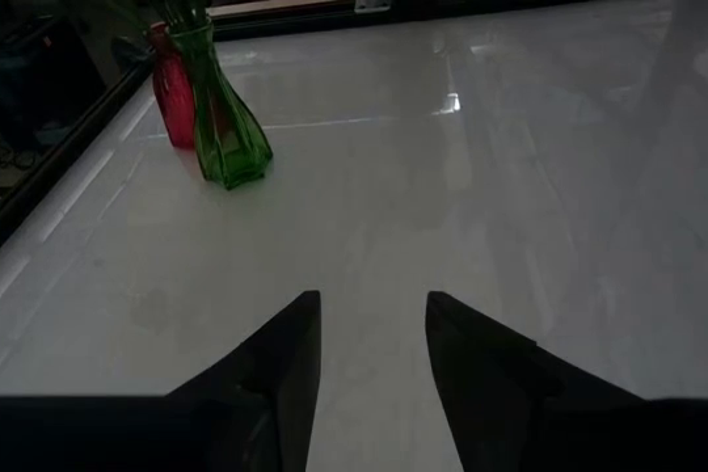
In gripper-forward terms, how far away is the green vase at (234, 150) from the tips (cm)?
Roughly 25.6 cm.
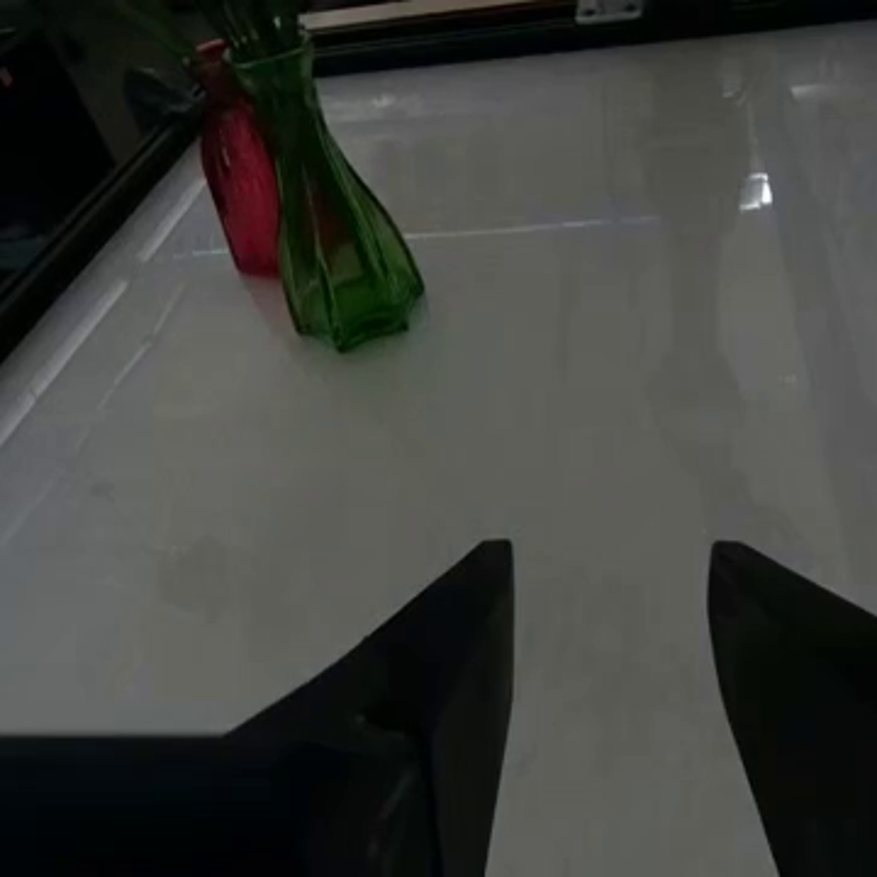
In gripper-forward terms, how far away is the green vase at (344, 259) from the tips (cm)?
Roughly 25.4 cm.
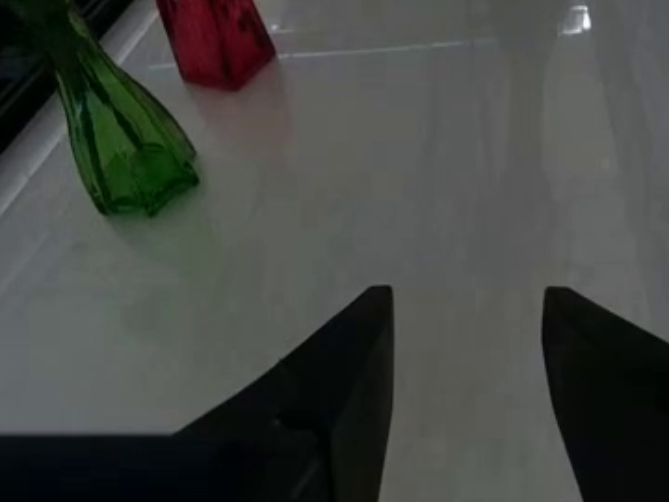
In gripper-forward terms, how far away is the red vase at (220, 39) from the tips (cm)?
Roughly 31.2 cm.
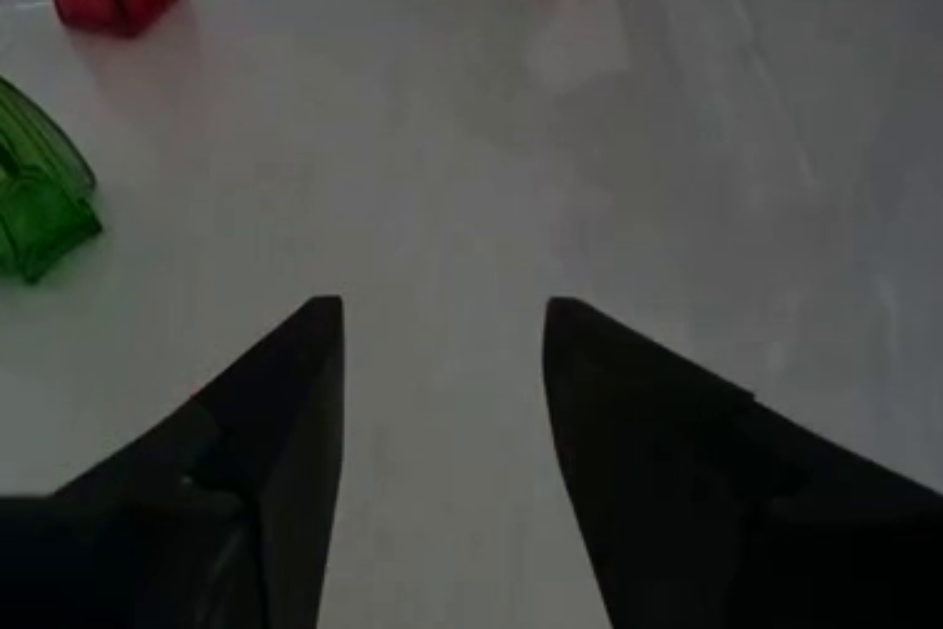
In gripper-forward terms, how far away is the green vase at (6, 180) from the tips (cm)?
Roughly 17.7 cm.
